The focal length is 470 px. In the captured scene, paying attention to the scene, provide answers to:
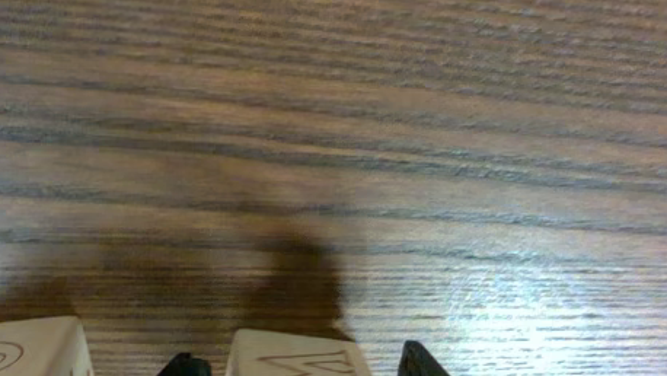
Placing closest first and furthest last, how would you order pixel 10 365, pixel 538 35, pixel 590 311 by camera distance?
pixel 10 365
pixel 538 35
pixel 590 311

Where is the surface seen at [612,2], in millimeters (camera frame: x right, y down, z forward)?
(58, -38, 106)

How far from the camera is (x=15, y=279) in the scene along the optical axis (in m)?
0.092

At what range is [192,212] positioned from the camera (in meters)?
0.097

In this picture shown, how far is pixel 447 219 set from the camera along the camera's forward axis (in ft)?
0.361

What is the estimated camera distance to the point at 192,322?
0.103m

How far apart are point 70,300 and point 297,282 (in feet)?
0.163

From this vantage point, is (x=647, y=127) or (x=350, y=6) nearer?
(x=350, y=6)

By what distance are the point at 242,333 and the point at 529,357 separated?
0.075m

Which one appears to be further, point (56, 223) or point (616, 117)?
point (616, 117)

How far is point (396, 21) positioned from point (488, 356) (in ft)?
0.275

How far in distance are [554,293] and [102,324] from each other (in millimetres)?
108

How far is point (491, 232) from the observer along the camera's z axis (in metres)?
0.113

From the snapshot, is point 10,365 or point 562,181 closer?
point 10,365

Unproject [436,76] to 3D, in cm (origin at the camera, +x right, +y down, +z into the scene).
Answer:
(2.1, -2.3, 10.2)

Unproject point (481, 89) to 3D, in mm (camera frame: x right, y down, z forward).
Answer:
(31, -21, 104)

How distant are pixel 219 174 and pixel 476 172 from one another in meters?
0.057

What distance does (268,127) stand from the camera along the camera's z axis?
0.316 feet

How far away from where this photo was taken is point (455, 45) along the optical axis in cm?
10.1

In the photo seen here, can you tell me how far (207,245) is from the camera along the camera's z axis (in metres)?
0.100

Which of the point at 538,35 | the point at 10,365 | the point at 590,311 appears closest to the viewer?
the point at 10,365

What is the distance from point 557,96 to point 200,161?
0.255 feet

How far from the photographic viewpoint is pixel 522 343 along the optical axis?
12.3 cm
